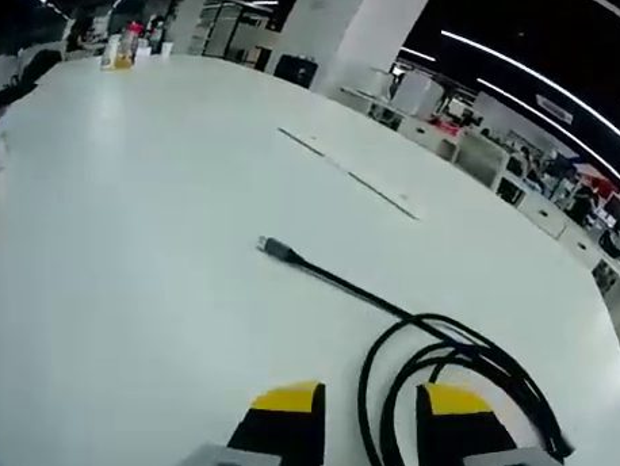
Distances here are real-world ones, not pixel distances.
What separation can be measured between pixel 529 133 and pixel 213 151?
6145 millimetres

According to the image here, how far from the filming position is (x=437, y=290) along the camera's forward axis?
0.756ft

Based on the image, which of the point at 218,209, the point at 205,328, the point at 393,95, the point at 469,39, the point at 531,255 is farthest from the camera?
the point at 469,39

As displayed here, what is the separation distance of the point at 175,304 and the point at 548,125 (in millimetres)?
6319

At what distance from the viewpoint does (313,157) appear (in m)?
0.411

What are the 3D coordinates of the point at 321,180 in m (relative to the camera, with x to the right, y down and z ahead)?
(0.013, -0.064, 0.350)

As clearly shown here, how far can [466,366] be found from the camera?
6.30 inches

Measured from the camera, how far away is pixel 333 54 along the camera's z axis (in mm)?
2576

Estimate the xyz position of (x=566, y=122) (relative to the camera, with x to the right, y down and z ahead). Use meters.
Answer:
(4.671, -2.356, 3.494)

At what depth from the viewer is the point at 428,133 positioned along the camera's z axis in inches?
83.38

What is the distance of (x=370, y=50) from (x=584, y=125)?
437.0 centimetres

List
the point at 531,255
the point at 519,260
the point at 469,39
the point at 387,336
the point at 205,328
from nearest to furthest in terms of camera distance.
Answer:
1. the point at 205,328
2. the point at 387,336
3. the point at 519,260
4. the point at 531,255
5. the point at 469,39

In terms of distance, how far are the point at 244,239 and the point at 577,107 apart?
614.8 centimetres

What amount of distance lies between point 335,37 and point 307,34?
1.340 feet

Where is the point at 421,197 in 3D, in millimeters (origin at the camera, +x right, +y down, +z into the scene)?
(174, -60, 425)

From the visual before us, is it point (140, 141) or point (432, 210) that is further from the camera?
point (432, 210)

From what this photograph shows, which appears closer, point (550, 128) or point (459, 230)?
point (459, 230)

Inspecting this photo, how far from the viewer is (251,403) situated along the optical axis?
0.376 ft

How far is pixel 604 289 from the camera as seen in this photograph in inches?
57.99

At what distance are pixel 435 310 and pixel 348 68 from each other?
10.513 ft

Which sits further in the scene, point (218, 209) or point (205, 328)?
point (218, 209)

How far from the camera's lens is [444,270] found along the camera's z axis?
263 millimetres

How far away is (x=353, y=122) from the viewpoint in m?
0.786
